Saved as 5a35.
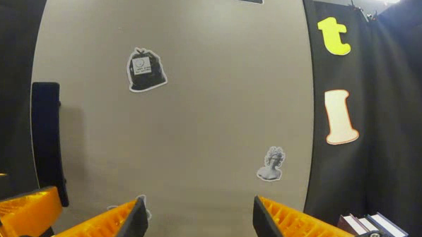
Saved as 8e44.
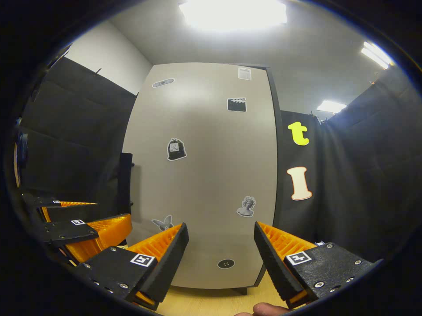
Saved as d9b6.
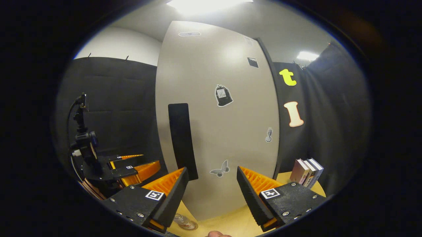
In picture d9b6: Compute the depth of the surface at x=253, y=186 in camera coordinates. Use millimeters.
85
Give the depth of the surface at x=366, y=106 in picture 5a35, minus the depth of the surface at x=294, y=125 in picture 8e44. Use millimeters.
-164
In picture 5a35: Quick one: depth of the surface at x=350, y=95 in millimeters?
930
